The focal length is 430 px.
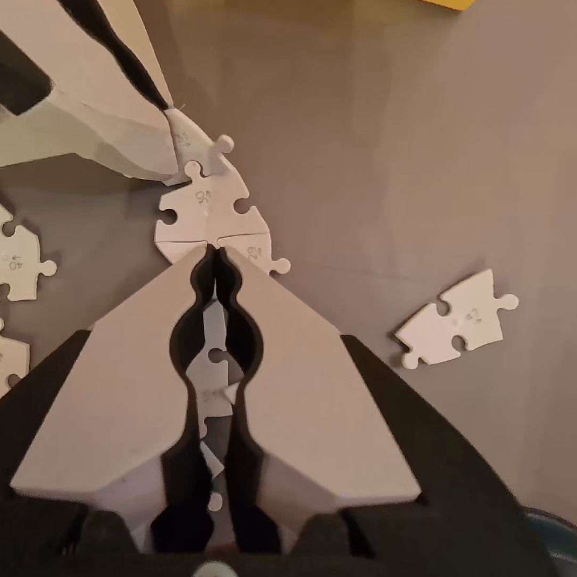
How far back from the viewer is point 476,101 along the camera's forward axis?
0.577 ft

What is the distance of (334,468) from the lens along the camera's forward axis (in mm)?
70

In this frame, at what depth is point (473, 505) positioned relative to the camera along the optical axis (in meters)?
0.07

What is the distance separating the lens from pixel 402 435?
77mm

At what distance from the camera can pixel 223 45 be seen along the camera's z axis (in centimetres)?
16.0

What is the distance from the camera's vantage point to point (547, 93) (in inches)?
7.12

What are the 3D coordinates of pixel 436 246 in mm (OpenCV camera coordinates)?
(51, -15, 169)

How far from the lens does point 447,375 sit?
166mm

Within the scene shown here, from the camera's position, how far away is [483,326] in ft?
0.55

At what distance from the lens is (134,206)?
0.15 meters
